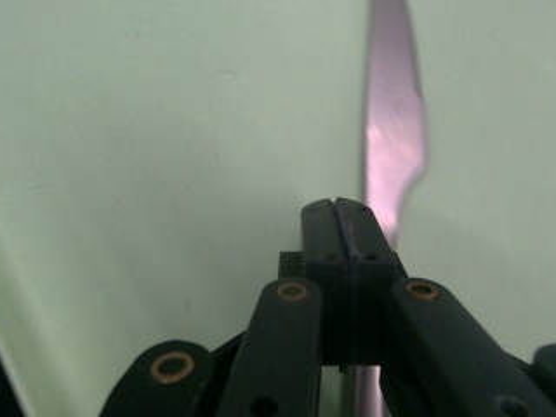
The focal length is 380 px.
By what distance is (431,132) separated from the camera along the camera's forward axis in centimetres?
13.2

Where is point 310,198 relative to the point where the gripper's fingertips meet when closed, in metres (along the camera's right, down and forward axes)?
(-0.003, -0.010, 0.026)

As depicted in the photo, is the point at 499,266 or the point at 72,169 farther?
the point at 72,169

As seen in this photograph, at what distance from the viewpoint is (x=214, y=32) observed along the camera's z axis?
6.24 inches

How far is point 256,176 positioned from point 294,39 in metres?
0.06

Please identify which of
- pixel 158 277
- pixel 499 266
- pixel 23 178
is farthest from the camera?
pixel 23 178

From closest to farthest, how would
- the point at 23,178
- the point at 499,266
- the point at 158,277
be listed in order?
the point at 499,266, the point at 158,277, the point at 23,178

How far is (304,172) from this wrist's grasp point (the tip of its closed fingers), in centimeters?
3.5

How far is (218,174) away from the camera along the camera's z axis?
0.15 metres

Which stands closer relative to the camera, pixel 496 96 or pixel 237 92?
pixel 496 96

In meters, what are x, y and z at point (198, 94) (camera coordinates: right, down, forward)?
(-0.032, -0.046, 0.155)

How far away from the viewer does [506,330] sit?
117 mm

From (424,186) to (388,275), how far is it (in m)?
0.07

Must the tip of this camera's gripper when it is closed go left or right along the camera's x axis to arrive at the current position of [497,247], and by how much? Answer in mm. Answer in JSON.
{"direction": "right", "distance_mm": 58}

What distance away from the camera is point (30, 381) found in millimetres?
144

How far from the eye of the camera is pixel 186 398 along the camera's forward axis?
0.168ft

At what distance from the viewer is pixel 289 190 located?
5.53 inches

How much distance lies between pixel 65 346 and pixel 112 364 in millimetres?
21

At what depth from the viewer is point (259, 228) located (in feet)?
0.46

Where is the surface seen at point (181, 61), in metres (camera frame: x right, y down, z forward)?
(-0.040, -0.061, 0.160)

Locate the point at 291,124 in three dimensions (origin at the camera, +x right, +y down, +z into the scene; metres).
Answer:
(0.005, -0.032, 0.145)

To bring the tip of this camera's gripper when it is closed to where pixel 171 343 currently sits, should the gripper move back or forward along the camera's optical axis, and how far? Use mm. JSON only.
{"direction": "back", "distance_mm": 49}

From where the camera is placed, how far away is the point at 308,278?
77mm

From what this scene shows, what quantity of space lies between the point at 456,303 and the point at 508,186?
79mm

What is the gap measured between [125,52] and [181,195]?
2.77 inches

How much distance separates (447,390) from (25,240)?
170 mm
